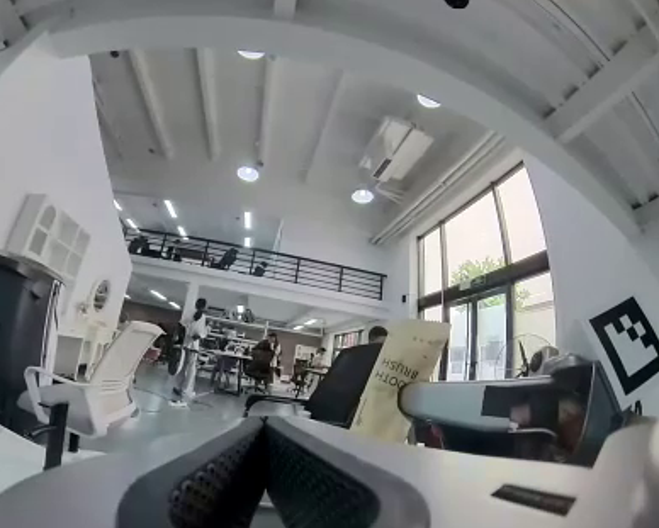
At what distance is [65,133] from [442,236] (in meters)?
7.025

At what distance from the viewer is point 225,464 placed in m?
0.071

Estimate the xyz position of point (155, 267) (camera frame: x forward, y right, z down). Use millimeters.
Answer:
(5498, -4338, 4)

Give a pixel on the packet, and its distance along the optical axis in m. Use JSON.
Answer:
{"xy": [403, 376], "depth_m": 0.187}

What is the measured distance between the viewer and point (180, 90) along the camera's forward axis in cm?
473.1

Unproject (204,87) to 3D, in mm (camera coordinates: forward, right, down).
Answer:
(4662, -2484, -3982)

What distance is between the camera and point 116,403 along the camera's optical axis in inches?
31.52

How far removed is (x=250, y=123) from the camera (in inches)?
225.37

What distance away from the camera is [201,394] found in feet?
11.192

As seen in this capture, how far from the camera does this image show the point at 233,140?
20.029 ft

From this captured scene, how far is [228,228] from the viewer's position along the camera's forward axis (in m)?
7.072

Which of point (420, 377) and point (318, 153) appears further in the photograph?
point (318, 153)

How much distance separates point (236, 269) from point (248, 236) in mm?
1222

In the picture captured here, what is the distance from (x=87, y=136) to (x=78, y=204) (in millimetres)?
871

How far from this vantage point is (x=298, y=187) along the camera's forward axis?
7204 millimetres

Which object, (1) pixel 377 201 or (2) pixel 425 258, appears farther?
(1) pixel 377 201

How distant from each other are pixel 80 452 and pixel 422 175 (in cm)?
719.7
